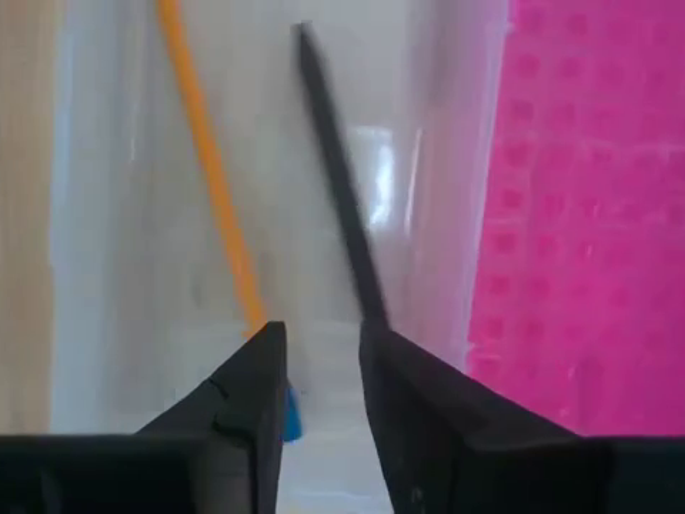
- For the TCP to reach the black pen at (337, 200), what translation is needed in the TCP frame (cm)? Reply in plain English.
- 1.1 cm to the right, 1.5 cm up and 7.8 cm forward from the fingertips.
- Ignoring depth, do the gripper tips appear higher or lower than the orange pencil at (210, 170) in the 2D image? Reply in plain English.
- The gripper tips are lower in the 2D image.
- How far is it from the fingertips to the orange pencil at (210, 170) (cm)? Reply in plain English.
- I'd put it at 8.9 cm.
